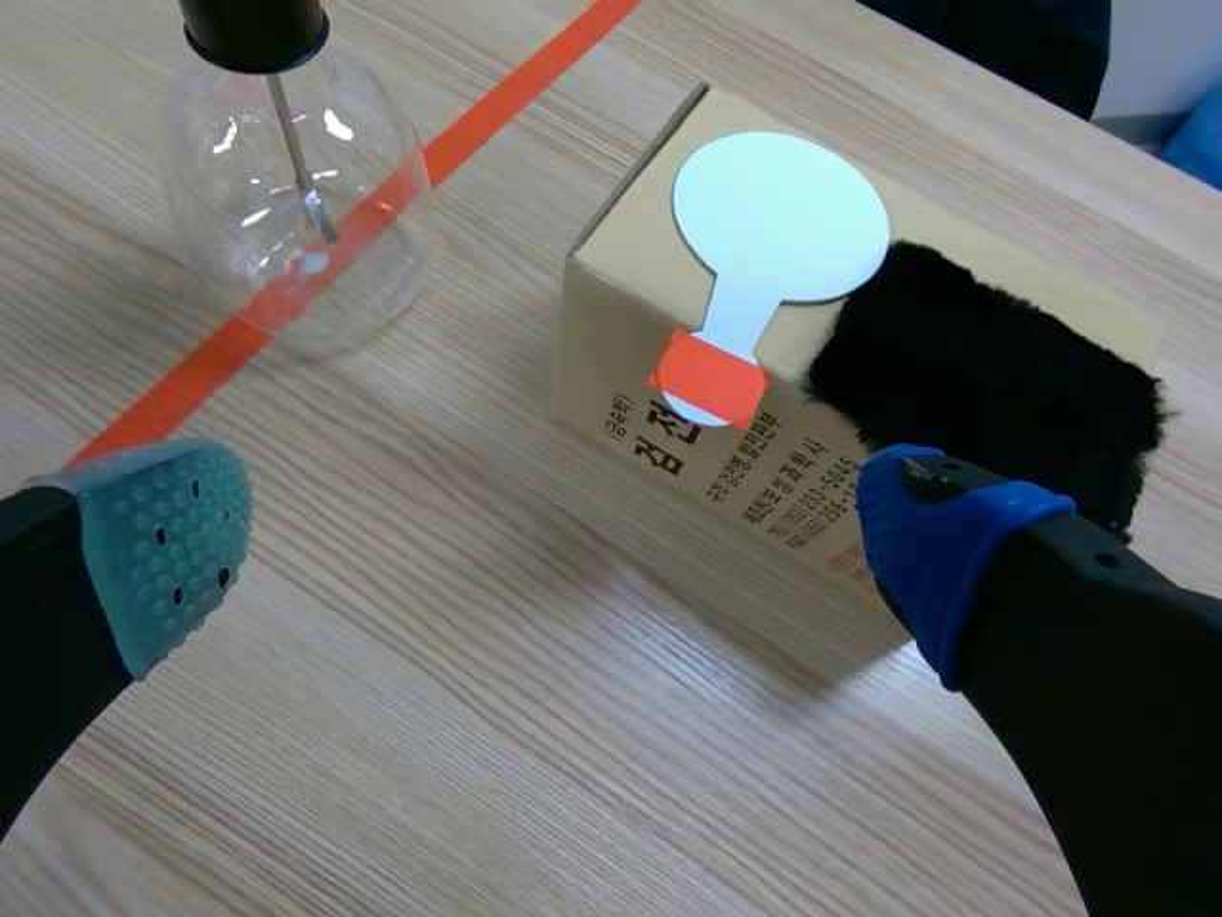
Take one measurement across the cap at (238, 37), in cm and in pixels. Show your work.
Actual size ~ 3.8 cm
Endpoints: (188, 37), (327, 37)
Size in the image = 327 - 188 = 139 px
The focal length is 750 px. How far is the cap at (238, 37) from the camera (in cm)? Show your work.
Distance from the camera = focal length * actual size / size in the image = 750 * 3.8 / 139 = 20.5 cm
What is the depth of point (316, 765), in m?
0.247
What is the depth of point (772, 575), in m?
0.298
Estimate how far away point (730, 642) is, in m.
0.284
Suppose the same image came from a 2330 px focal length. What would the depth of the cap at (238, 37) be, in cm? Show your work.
Distance from the camera = focal length * actual size / size in the image = 2330 * 3.8 / 139 = 63.7 cm
